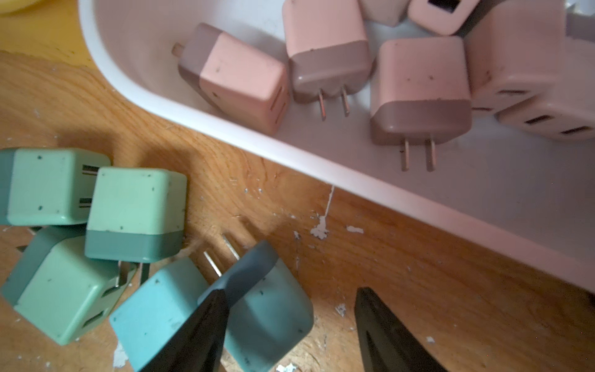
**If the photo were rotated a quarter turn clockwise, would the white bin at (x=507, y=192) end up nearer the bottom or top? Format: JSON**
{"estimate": "bottom"}

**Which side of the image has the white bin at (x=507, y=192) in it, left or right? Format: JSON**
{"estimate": "right"}

